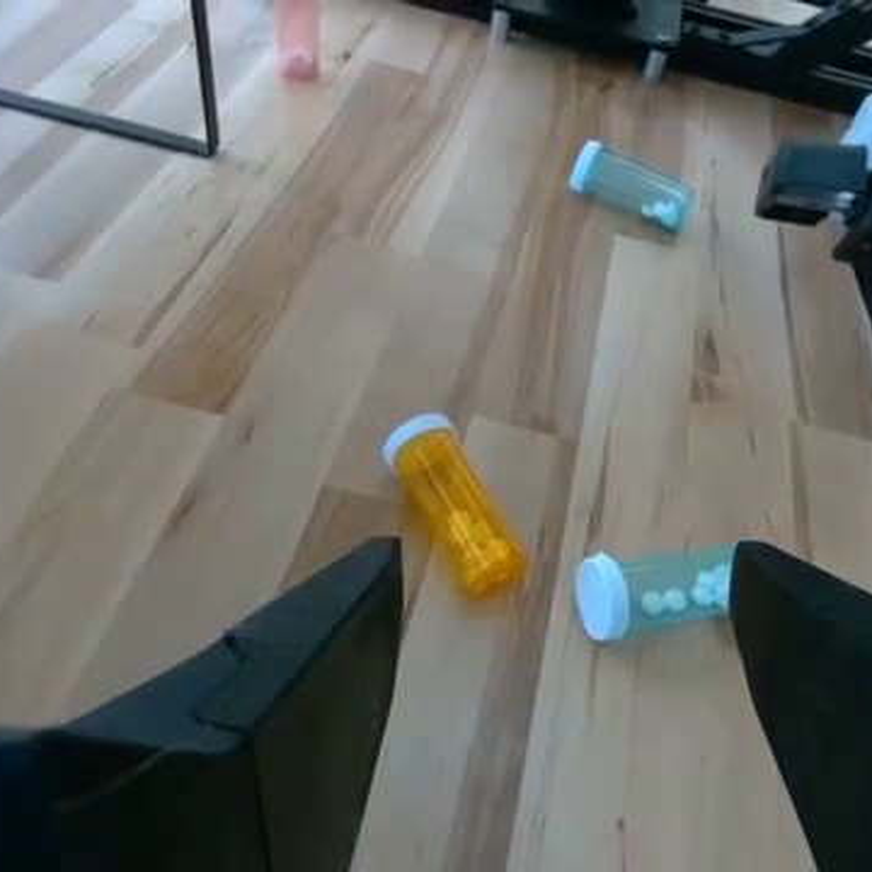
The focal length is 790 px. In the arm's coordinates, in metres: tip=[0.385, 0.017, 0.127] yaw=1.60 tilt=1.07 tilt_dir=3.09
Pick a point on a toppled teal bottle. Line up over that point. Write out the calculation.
Toppled teal bottle: at (655, 589)
Where the gripper would land: (466, 852)
Error right in the image ≈ 0.056 m
Error up in the image ≈ 0.076 m
Image right, in the arm's axes = (cos(yaw), sin(yaw)) = (cos(1.60), sin(1.60)) = (-0.029, 1.000)
Image up, in the arm's axes = (-sin(yaw), cos(yaw)) = (-1.000, -0.029)
Move = error right × image right + error up × image up = 0.056 × (-0.029, 1.000) + 0.076 × (-1.000, -0.029) = (-0.078, 0.054) m
New position = tip + move = (0.385, 0.017) + (-0.078, 0.054) = (0.307, 0.071) m
Distance to move = √((-0.078)² + 0.054²) = 0.095 m
Lined up already (within 0.02 m)? 0.095 ≥ 0.02, so no
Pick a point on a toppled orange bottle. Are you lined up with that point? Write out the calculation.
Toppled orange bottle: at (454, 502)
Where the gripper would land: (466, 852)
Error right in the image ≈ -0.011 m
Error up in the image ≈ 0.104 m
Image right, in the arm's axes = (cos(yaw), sin(yaw)) = (cos(1.60), sin(1.60)) = (-0.029, 1.000)
Image up, in the arm's axes = (-sin(yaw), cos(yaw)) = (-1.000, -0.029)
Move = error right × image right + error up × image up = -0.011 × (-0.029, 1.000) + 0.104 × (-1.000, -0.029) = (-0.104, -0.014) m
New position = tip + move = (0.385, 0.017) + (-0.104, -0.014) = (0.281, 0.003) m
Distance to move = √((-0.104)² + (-0.014)²) = 0.105 m
Lined up (within 0.02 m)? 0.105 ≥ 0.02, so no
